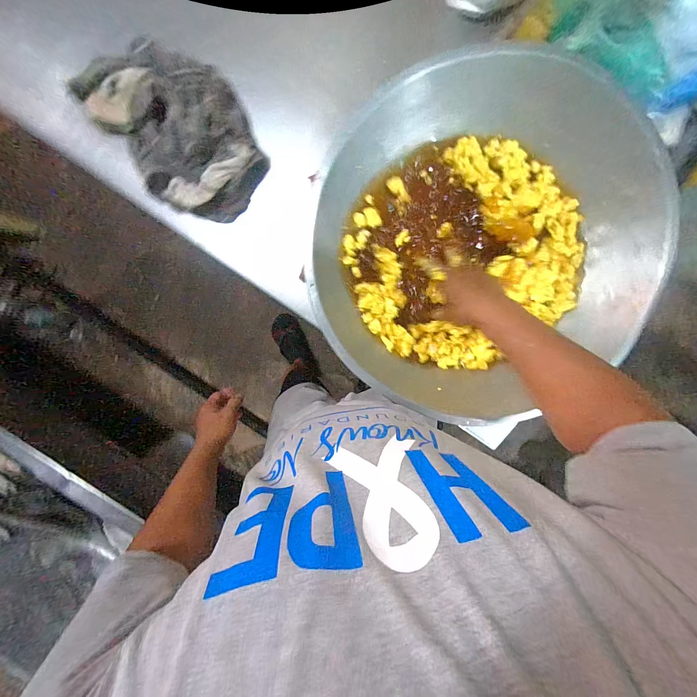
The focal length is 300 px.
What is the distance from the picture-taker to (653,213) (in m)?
0.397

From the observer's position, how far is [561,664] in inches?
5.30

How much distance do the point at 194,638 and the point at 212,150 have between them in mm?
570

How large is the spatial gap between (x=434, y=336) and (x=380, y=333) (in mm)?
88

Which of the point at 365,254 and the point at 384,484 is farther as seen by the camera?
the point at 365,254

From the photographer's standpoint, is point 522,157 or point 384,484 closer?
point 384,484

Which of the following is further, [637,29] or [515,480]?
[637,29]

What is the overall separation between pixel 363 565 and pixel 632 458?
0.257 m

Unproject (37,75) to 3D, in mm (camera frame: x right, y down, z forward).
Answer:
(-528, -465, 513)

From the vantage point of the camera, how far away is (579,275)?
1.555ft

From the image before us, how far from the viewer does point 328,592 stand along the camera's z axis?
17.2 cm

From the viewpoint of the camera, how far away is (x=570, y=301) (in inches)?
18.80

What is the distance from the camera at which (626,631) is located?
5.65 inches

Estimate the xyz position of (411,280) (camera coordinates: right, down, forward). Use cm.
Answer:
(10.3, -11.1, 49.4)

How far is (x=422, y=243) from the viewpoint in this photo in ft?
1.577

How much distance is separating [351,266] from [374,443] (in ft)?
0.905

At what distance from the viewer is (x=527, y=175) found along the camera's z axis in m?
0.456

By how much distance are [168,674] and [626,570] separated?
24.8cm

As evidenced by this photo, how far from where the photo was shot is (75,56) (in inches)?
21.09

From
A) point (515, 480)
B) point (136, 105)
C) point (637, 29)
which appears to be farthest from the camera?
point (136, 105)

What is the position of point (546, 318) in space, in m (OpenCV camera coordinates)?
(0.321, -0.049, 0.488)

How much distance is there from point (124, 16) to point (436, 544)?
93.5cm

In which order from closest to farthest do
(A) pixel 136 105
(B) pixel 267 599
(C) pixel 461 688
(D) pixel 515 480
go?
(C) pixel 461 688 → (B) pixel 267 599 → (D) pixel 515 480 → (A) pixel 136 105
